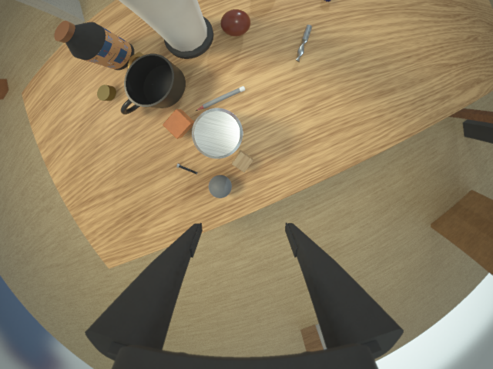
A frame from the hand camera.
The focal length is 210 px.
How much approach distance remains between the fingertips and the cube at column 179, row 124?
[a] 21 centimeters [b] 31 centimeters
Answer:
a
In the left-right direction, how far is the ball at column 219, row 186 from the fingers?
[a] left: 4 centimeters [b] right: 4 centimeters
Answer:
a
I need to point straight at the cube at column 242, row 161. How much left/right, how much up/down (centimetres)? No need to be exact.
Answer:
Left: 0 centimeters, up: 1 centimeter
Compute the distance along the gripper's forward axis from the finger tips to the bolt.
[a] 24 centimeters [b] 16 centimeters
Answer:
a
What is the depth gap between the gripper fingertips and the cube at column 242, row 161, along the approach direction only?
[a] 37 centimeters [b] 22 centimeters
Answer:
b
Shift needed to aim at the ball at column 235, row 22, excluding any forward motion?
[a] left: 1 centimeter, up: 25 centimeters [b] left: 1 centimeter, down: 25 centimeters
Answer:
a
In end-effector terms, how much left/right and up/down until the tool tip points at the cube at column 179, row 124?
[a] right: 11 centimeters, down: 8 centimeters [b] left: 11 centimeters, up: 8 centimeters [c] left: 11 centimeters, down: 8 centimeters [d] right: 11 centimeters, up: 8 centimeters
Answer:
b
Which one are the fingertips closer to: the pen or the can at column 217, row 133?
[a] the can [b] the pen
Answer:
a
